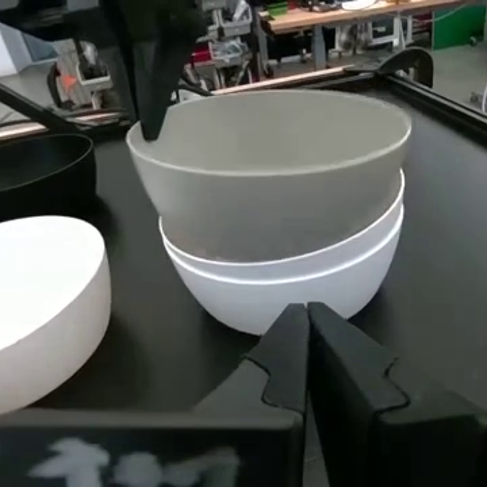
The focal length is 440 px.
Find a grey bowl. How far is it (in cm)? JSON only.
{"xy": [311, 194], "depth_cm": 20.5}
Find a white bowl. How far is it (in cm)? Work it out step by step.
Pixel: (246, 303)
Opposite edges: (193, 294), (390, 265)
Span in the image = √((390 - 193)² + (294 - 265)²) = 199 px
Physical span ≈ 12.2 cm
Distance = focal length · physical span / span in the image = 440 · 12.2 / 199 = 27.0 cm
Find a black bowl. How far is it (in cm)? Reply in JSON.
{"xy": [20, 195], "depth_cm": 40.8}
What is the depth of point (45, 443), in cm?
3.5
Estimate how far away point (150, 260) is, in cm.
37.6
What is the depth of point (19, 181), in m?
0.522
